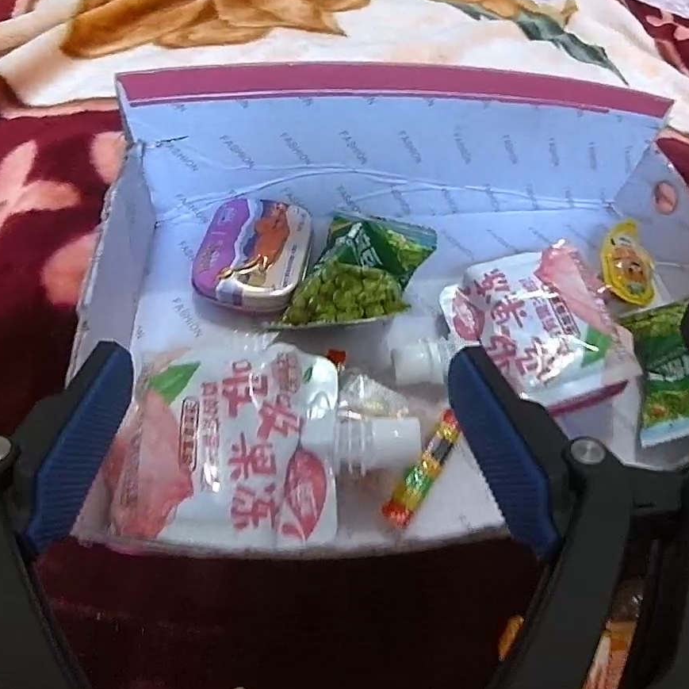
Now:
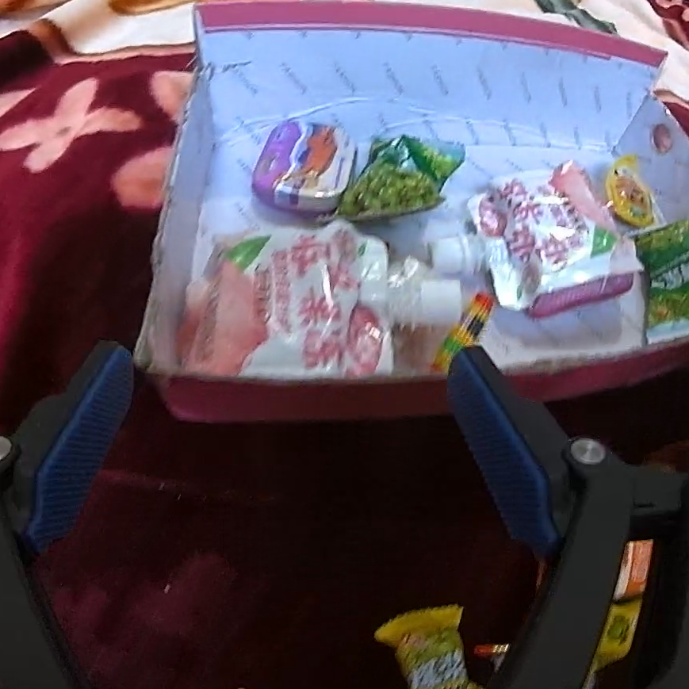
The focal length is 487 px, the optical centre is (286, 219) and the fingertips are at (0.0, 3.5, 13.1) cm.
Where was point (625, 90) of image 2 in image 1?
[624, 145]
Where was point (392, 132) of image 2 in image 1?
[355, 207]
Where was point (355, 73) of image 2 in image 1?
[309, 143]
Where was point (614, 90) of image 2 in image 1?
[612, 146]
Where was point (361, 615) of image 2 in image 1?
out of view
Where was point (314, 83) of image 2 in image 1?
[261, 156]
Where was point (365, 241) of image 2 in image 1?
[312, 362]
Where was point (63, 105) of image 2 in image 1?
[2, 172]
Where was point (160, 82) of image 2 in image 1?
[102, 146]
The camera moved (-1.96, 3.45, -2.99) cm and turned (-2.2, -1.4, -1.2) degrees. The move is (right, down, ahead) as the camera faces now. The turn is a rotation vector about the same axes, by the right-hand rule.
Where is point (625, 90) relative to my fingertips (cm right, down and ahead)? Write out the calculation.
In image 1: (624, 145)
Lens distortion: too large to triangulate
Depth ≈ 23.8 cm
Right of the camera ≈ 20.8 cm
Down from the camera ≈ -7.9 cm
Offset = (right, down, depth) - fingertips = (20.8, -7.9, 23.8) - (0.0, 3.5, 13.1) = (20.8, -11.4, 10.7) cm
Between the fingers? no
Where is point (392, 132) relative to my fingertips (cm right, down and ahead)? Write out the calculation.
In image 1: (355, 207)
Lens distortion: small
Without the rotation = (355, 207) rotated by (2.2, 1.4, 1.2) degrees = (368, 190)
Disparity in y = 190 - 132 = 58 px
Pixels from centre = 190 - 219 = -29 px
Depth = (focal length * move down - pixels from centre * move ahead) / disparity = (487 * 3.45 - (-29) * (-2.99)) / 58 = (1680.15 - 86.71) / 58 = 1593.44 / 58 = 27.5 cm
Right of the camera ≈ 6.1 cm
Down from the camera ≈ -5.0 cm
Offset = (right, down, depth) - fingertips = (6.1, -5.0, 27.5) - (0.0, 3.5, 13.1) = (6.1, -8.5, 14.4) cm
Between the fingers? no
